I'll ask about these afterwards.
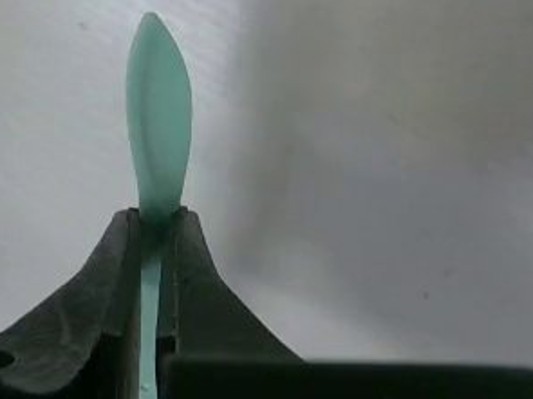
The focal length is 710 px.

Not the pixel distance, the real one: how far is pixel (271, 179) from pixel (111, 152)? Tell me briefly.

About 4.3 centimeters, straight-line.

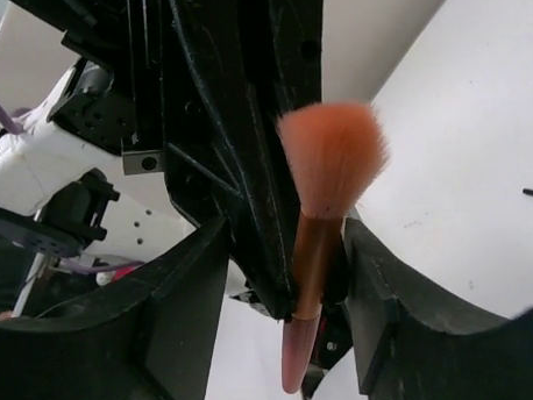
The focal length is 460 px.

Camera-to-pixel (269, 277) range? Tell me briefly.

Looks like 13.5 centimeters.

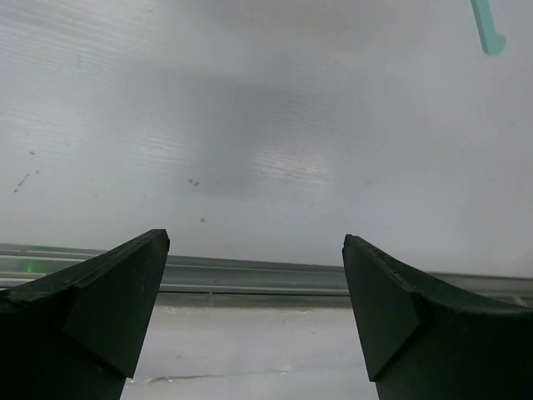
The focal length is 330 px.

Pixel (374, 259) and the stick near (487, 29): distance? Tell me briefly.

25.5 centimeters or so.

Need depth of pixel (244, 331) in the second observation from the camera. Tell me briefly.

About 87.2 centimeters from the camera.

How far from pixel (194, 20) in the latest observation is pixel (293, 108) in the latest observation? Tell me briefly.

Best guess: 9.4 centimeters.

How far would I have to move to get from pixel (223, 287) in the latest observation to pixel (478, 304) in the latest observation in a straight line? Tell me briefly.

Looks like 32.5 centimeters.

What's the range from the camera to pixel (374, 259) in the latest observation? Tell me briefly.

The camera is 10.8 centimeters from pixel (374, 259) in the latest observation.

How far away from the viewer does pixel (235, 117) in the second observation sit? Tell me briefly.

It's roughly 13.9 centimeters from the lens.

